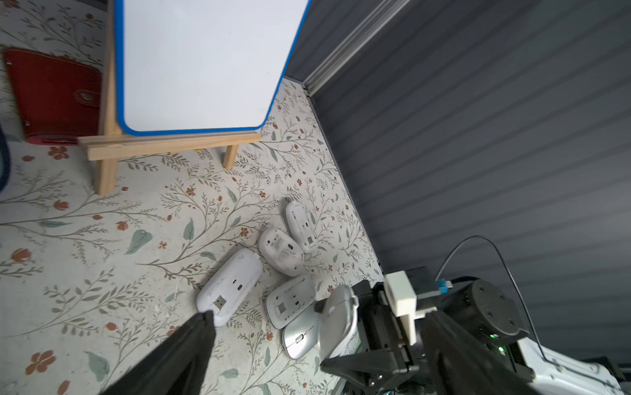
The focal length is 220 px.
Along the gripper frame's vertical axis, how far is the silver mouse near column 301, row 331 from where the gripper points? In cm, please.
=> 27.7 cm down
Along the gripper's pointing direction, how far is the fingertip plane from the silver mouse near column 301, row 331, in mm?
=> approximately 180 mm
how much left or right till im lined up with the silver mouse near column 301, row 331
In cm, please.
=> 2.4 cm to the left
